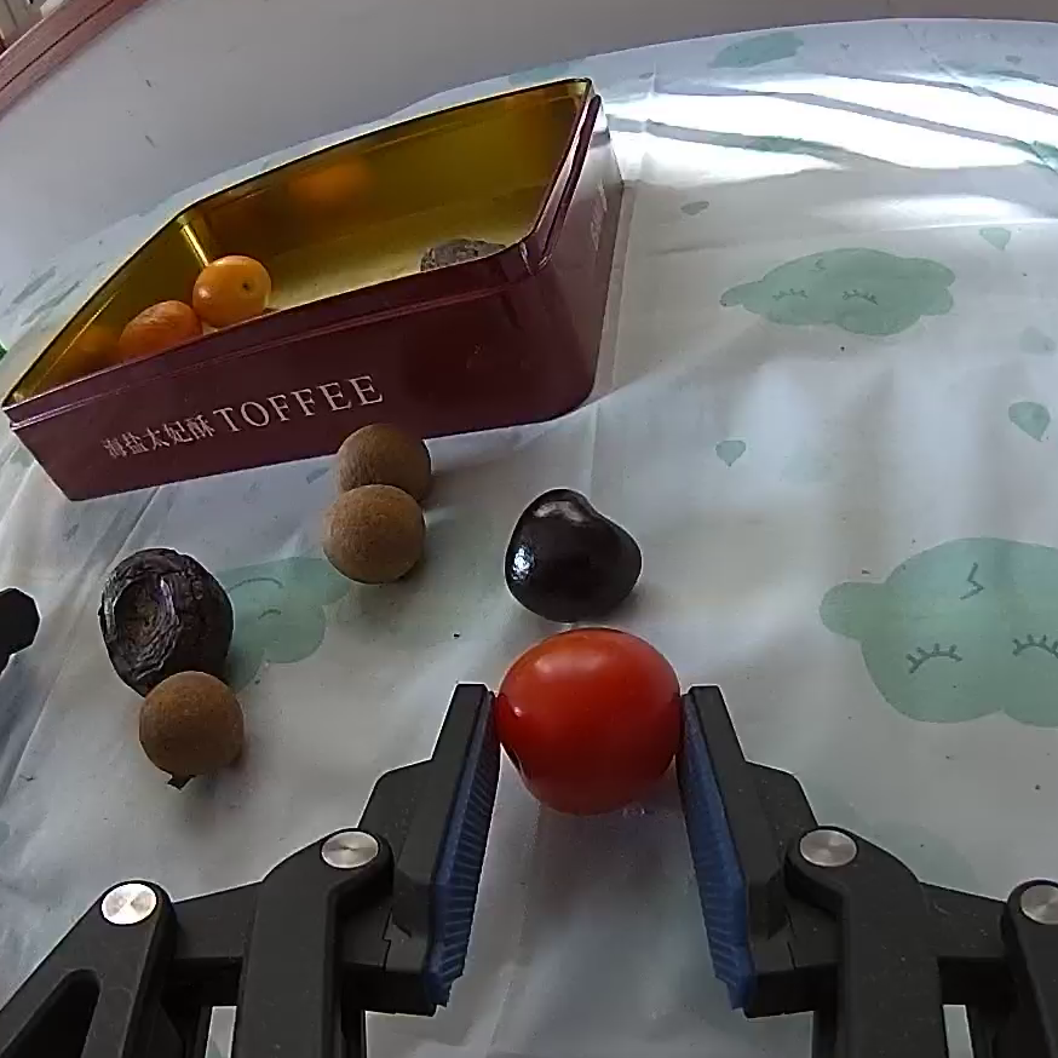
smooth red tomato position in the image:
(x=587, y=735)
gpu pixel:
Not in this picture.
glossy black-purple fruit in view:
Y.
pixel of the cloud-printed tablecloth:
(x=1013, y=420)
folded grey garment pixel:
Folded grey garment not found.
